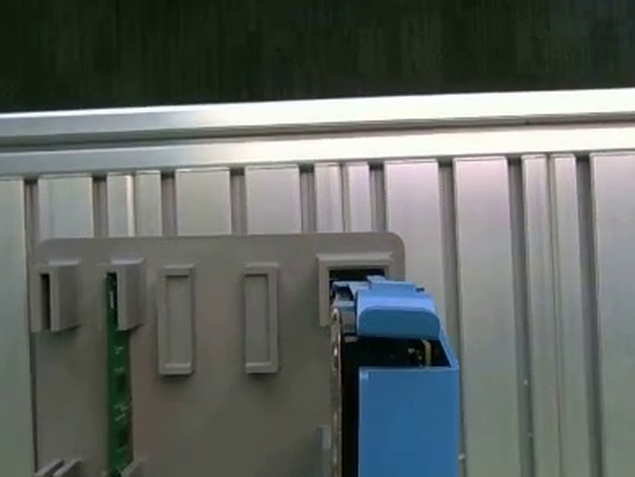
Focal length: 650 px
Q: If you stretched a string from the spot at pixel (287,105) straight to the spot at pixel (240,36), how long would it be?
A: 878 millimeters
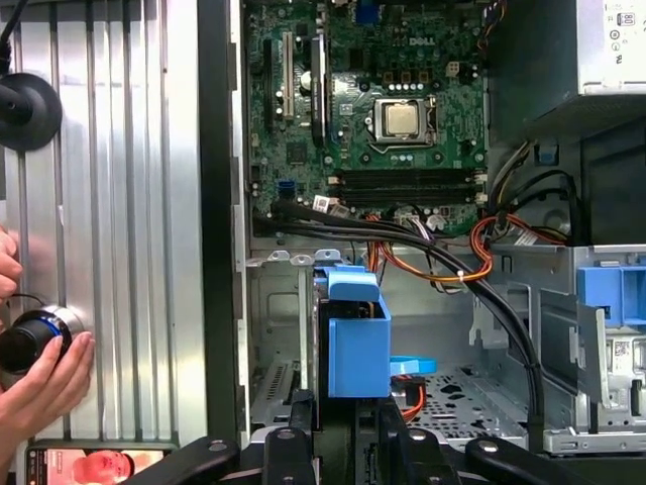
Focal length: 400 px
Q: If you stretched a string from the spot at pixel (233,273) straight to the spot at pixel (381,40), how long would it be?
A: 301 millimeters
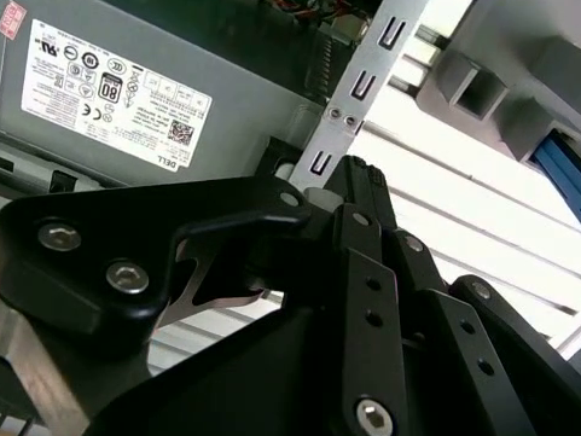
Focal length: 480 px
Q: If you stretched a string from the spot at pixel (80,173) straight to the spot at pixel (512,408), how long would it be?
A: 210 millimeters
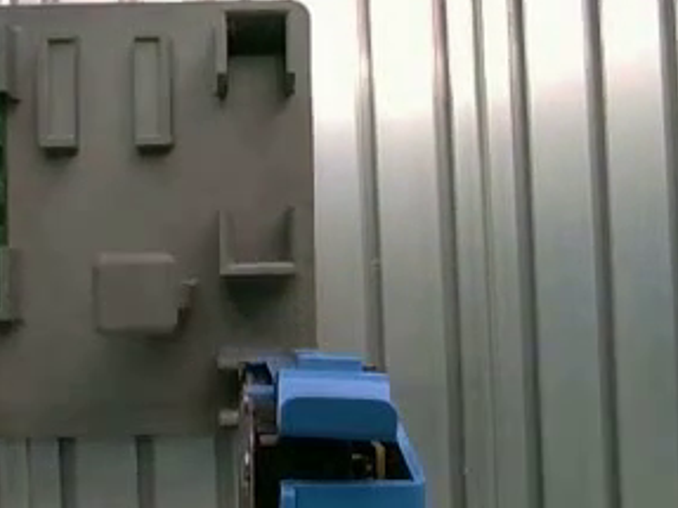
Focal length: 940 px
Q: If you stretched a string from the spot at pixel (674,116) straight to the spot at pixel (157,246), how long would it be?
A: 274 millimeters
